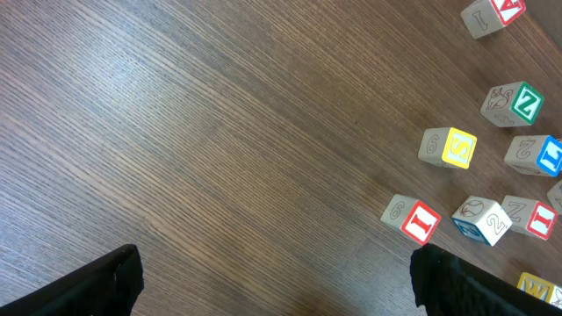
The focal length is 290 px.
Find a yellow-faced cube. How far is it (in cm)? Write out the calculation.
Position in the image: (448, 146)
Endpoints: (442, 166), (453, 128)
Size in the image = sqrt((453 - 442)**2 + (166 - 128)**2) = 40 px
Real size ~ 3.4 cm
Distance = focal length * real size / size in the image = 290 * 3.4 / 40 = 24.6 cm
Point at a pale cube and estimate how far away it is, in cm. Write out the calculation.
Position in the image: (480, 219)
Endpoints: (467, 236), (497, 203)
Size in the image = sqrt((497 - 467)**2 + (236 - 203)**2) = 45 px
Real size ~ 4.2 cm
Distance = focal length * real size / size in the image = 290 * 4.2 / 45 = 27.1 cm
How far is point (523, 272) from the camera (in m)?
0.302
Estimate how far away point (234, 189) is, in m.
0.232
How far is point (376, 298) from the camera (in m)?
0.265
